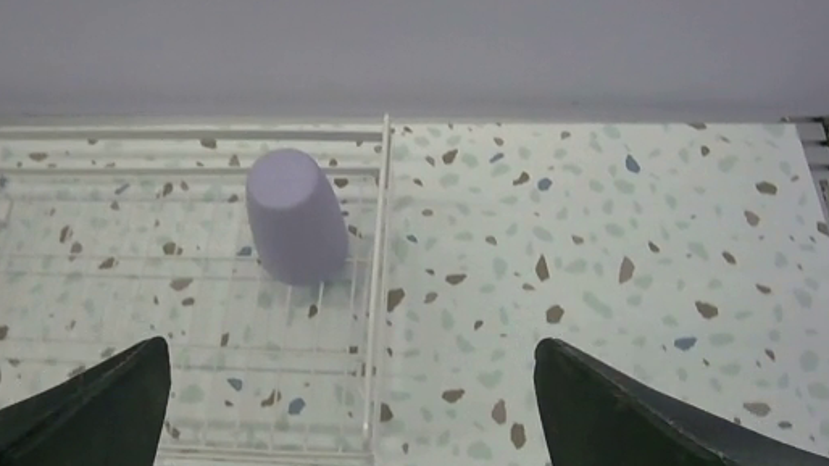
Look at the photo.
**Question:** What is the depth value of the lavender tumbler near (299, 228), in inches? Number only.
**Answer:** 18.0

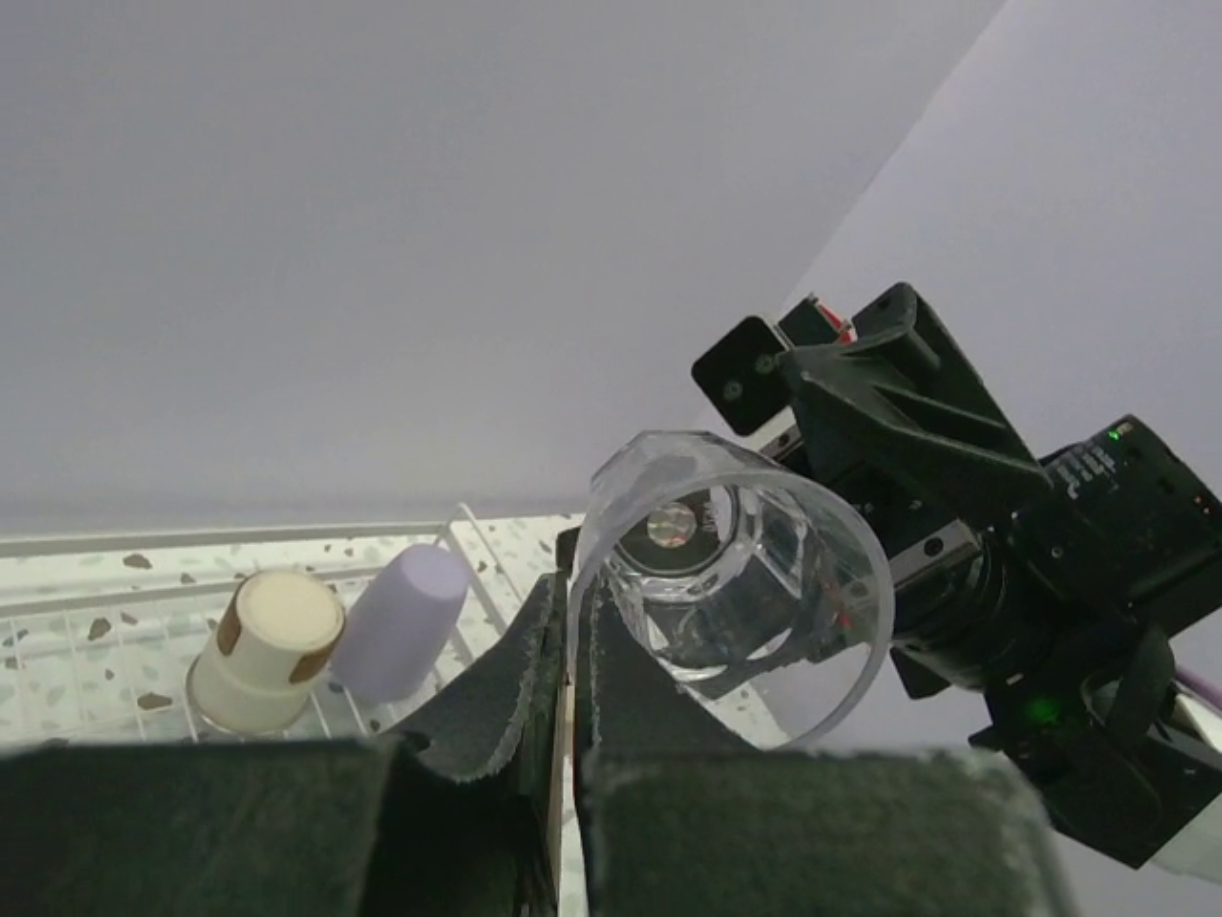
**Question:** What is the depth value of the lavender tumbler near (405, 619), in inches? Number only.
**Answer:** 20.1

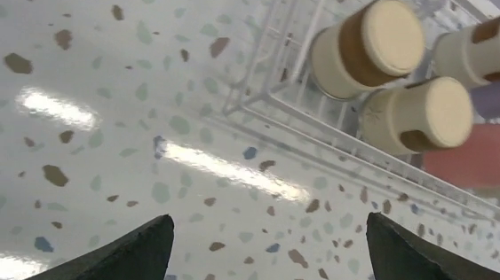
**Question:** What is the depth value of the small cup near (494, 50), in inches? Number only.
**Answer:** 14.3

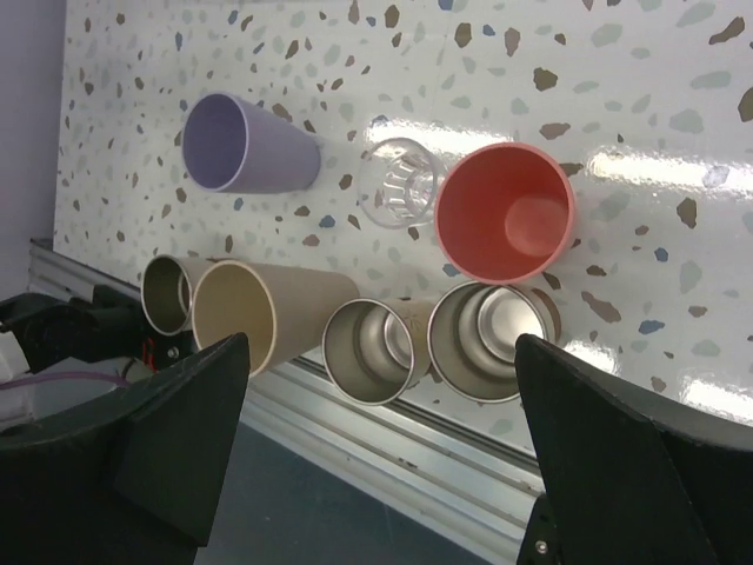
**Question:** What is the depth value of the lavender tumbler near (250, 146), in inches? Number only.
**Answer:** 13.7

